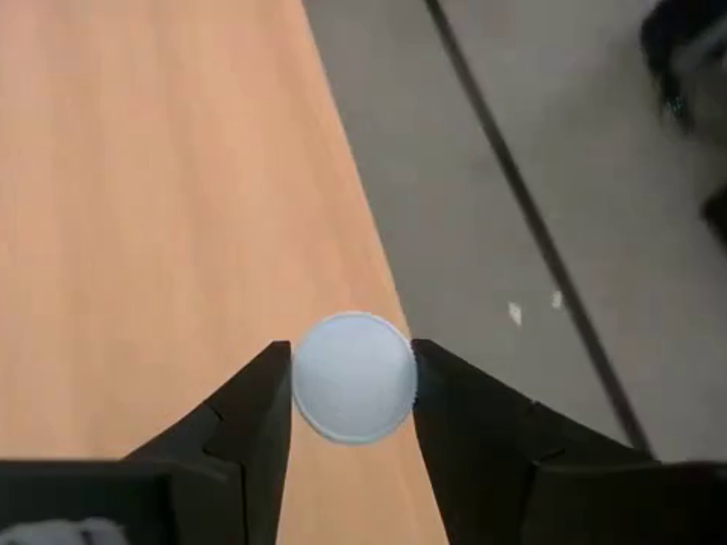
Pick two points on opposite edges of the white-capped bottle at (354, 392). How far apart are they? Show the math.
True size ≈ 2.6 cm
Edges: (354, 312), (354, 444)
Size in the image = 444 − 312 = 132 px
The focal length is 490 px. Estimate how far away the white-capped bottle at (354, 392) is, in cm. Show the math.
Distance = focal length × true size / size in the image = 490 × 2.6 / 132 = 9.7 cm
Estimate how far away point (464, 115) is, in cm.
172.8
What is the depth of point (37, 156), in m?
0.214
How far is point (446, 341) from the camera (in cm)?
138.5
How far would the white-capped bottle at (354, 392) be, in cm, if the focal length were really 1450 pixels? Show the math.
Distance = focal length × true size / size in the image = 1450 × 2.6 / 132 = 28.6 cm
